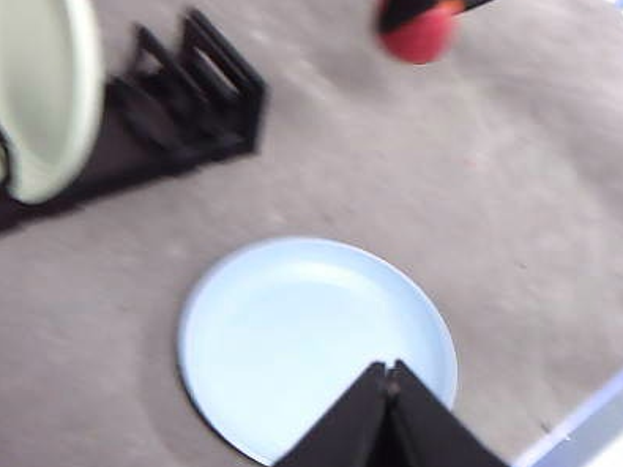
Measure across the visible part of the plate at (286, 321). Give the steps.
True size ~ 20.1 cm
Edges: (183, 380), (430, 300)
Size in pixels = sqrt((430 - 183)**2 + (380 - 300)**2) = 260 px
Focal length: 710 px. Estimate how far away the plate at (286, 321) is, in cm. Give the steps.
Depth = focal length * true size / size in pixels = 710 * 20.1 / 260 = 54.9 cm
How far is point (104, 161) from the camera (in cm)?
60.0
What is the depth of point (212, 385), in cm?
49.4
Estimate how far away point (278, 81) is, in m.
0.73
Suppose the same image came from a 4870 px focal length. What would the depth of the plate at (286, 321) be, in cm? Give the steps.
Depth = focal length * true size / size in pixels = 4870 * 20.1 / 260 = 376.5 cm
